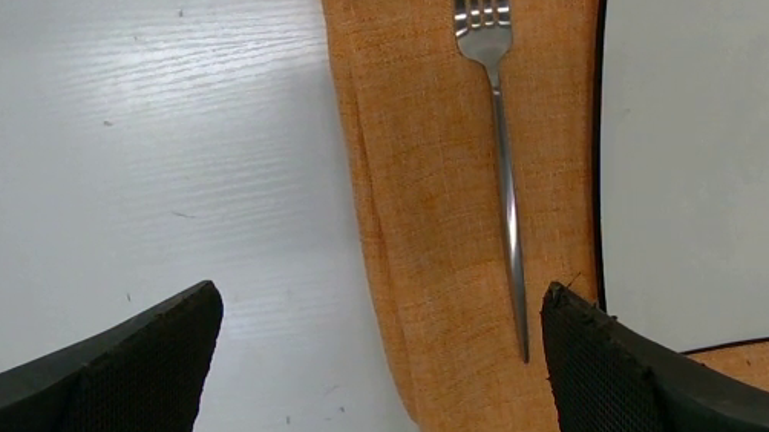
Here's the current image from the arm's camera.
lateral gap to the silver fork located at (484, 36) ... 4 cm right
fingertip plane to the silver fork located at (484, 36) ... 16 cm
